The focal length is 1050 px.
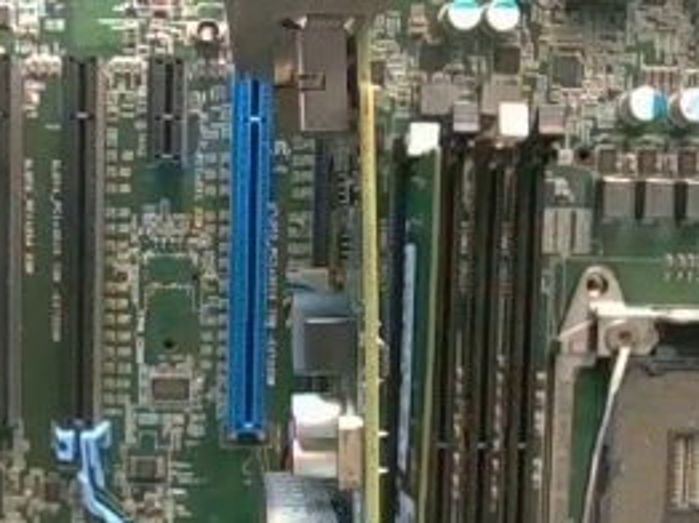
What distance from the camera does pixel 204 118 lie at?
0.845 feet

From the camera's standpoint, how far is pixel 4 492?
25.5 centimetres

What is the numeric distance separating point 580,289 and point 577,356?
0.055 feet

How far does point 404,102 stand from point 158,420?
10.0cm

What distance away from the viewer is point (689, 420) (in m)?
0.274

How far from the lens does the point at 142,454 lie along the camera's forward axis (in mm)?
259

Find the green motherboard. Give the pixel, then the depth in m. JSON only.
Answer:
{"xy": [129, 302], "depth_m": 0.257}

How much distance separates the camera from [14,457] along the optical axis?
255 millimetres

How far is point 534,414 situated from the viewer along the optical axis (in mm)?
269

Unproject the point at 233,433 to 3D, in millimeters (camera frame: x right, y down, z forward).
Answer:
(-29, 42, 256)

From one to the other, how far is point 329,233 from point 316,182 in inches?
0.51

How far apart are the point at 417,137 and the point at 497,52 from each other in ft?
0.123

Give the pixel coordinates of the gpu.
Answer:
(321, 436)

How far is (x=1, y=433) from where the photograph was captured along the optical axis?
255 mm

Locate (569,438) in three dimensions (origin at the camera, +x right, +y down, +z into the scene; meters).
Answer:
(0.055, 0.045, 0.270)

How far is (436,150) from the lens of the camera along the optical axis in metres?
0.235
